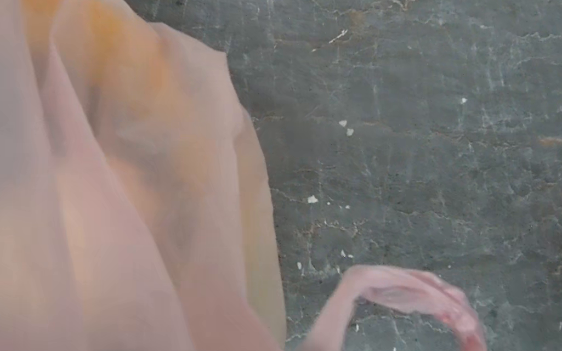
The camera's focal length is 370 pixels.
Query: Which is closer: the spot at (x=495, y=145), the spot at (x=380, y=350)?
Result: spot at (x=380, y=350)
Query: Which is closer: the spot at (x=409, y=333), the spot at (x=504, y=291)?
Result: spot at (x=409, y=333)
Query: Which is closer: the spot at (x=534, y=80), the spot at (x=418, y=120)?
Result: spot at (x=418, y=120)
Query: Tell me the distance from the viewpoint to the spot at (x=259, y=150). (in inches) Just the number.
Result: 8.8
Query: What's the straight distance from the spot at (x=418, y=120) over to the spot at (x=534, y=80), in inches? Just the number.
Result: 5.2
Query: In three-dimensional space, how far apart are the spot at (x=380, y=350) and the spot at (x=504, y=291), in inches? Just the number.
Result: 4.5
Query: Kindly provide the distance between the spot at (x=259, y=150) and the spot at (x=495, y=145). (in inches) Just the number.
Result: 7.9
